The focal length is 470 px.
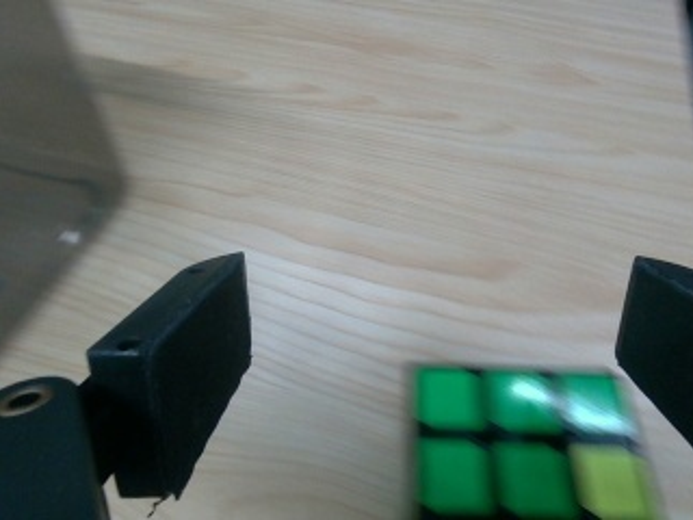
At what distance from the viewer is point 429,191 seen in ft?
0.772

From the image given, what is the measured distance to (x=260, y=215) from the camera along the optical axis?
231 mm

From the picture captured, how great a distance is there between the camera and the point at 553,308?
0.192 meters

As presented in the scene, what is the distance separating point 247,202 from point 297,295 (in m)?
0.061

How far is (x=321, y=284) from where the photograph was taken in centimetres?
20.6

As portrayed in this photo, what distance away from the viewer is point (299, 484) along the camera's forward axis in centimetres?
15.9

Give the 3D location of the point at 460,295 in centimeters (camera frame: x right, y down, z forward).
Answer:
(4.9, 1.5, 19.9)

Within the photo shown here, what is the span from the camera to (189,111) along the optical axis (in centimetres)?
28.2

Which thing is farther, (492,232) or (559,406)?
(492,232)

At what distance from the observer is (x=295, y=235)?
0.222 meters

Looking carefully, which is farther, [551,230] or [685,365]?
[551,230]

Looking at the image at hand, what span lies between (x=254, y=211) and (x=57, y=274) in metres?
0.089

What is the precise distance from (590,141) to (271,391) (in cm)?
21.3

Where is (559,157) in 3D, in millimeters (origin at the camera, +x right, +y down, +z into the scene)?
(116, -56, 246)

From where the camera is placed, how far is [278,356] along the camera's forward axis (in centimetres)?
18.7

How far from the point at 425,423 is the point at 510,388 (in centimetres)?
2.4

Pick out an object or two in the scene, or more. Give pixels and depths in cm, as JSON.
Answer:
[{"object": "cube", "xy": [525, 449], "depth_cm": 10.8}]

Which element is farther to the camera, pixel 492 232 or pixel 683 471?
pixel 492 232
